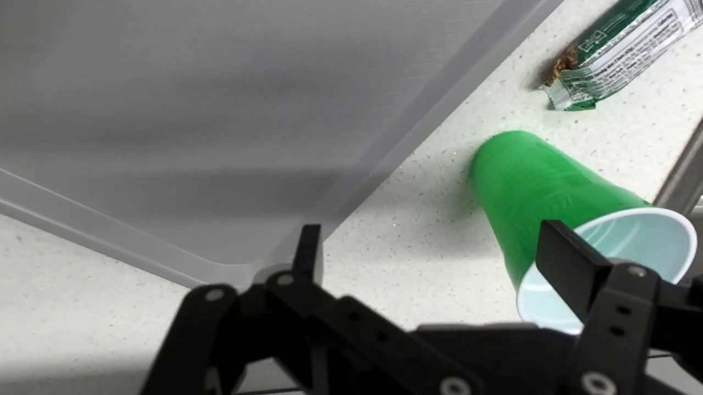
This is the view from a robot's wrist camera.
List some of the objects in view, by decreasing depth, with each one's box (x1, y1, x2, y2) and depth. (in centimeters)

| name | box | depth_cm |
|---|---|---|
| gray plastic tray | [0, 0, 560, 288] | 26.0 |
| green plastic cup | [470, 131, 697, 334] | 24.2 |
| green snack bar wrapper | [541, 0, 703, 111] | 23.5 |

